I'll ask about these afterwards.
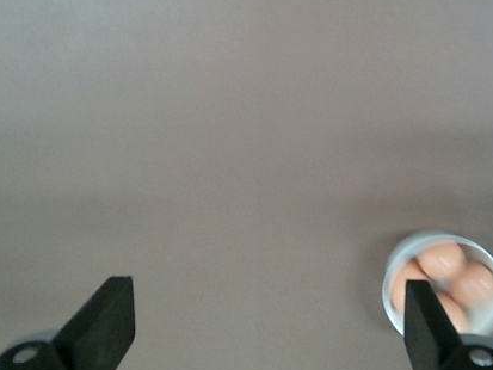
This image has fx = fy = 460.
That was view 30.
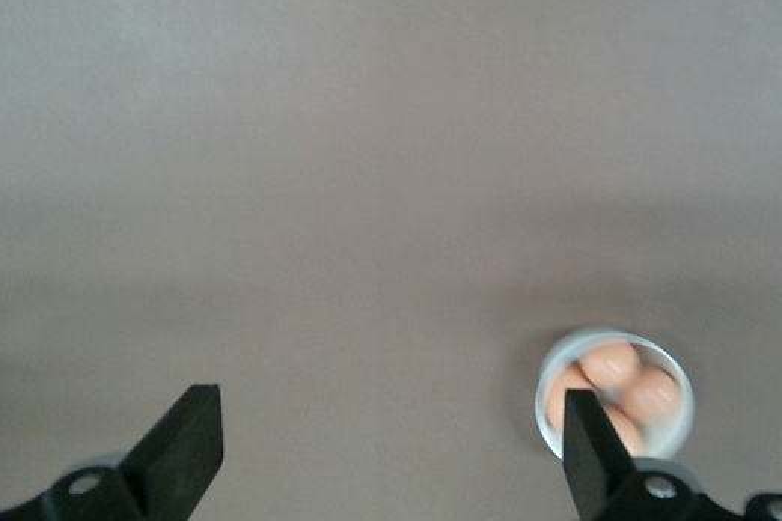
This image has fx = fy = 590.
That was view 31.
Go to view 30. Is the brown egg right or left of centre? Right
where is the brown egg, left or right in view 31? Right
